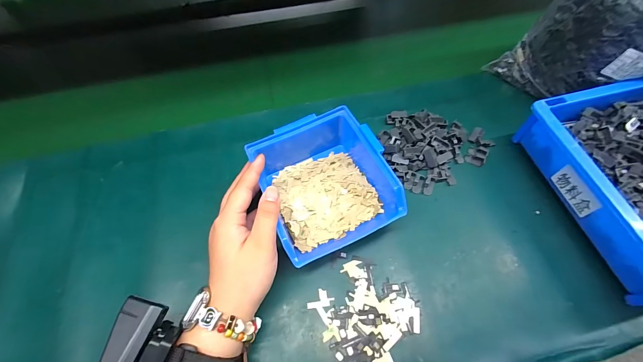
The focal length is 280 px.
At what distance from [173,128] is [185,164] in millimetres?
64

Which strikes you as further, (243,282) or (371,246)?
(371,246)

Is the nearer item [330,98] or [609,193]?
[609,193]

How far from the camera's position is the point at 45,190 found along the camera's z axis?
367 mm

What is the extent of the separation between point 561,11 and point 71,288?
61.7 centimetres

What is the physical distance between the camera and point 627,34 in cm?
27.5

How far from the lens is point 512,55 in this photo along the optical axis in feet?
1.326

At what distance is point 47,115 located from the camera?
0.387 meters

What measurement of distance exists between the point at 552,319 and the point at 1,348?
524 millimetres

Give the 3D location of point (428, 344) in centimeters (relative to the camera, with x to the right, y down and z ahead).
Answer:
(9.8, 14.9, 25.8)

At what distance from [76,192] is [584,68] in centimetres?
62.4

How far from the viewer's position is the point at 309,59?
48.0 centimetres

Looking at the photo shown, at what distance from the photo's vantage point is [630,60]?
0.290 meters

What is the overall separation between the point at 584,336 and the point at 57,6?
1.334 m

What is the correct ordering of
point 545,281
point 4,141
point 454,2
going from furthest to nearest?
point 454,2
point 4,141
point 545,281

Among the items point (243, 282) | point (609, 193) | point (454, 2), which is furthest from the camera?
point (454, 2)

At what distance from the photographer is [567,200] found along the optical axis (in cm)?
30.4

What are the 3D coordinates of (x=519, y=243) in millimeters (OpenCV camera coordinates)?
(211, 66, 303)

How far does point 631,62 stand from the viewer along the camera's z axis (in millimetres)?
291

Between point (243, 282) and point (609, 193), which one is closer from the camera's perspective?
point (243, 282)

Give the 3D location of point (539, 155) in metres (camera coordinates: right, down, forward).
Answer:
(0.250, -0.030, 0.327)

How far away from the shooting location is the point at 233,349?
0.741 ft

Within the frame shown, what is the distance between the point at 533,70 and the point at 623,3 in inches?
4.45
